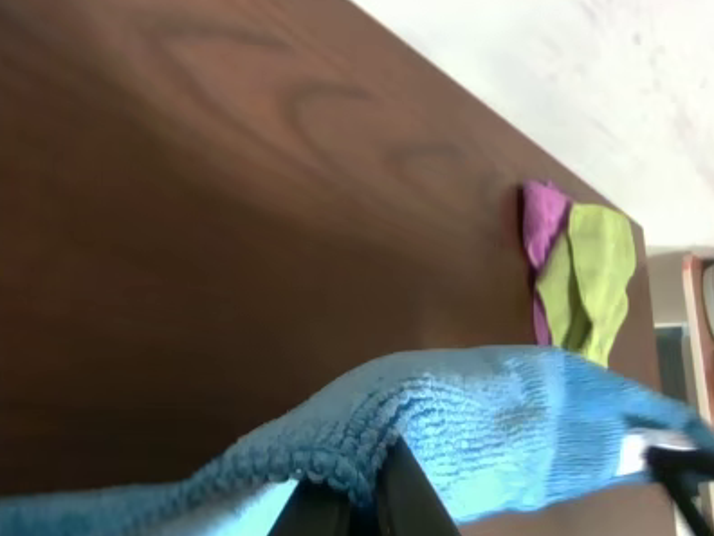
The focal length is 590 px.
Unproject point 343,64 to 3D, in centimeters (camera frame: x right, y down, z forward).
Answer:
(-0.9, -13.9, 39.5)

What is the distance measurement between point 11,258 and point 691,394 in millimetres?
1250

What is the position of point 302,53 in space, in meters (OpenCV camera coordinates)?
(-0.035, -0.135, 0.365)

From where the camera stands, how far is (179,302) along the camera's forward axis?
0.273 meters

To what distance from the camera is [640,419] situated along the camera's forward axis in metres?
0.243

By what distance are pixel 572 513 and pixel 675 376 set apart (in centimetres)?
72.3

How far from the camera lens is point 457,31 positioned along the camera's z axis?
494 millimetres

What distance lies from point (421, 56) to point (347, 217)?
0.186 m

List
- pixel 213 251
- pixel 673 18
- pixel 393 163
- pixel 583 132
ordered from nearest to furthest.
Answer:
pixel 213 251 → pixel 393 163 → pixel 673 18 → pixel 583 132

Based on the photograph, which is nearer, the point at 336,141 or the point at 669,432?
the point at 669,432

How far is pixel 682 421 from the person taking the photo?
26.2 cm

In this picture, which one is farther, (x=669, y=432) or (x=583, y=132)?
(x=583, y=132)

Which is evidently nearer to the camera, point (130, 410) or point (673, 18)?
point (130, 410)

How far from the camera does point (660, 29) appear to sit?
0.507 meters

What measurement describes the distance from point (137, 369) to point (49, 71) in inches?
5.12

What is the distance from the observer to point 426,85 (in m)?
0.480

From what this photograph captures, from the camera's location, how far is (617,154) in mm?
746

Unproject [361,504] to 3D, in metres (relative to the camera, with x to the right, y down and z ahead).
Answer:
(0.001, 0.030, 0.075)

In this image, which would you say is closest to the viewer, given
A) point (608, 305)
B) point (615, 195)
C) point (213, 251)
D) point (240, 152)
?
point (213, 251)

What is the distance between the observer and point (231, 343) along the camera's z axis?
0.963 ft

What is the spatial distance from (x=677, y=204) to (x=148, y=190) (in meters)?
0.906

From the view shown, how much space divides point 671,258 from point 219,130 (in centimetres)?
117.3

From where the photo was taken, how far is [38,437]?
0.219 meters
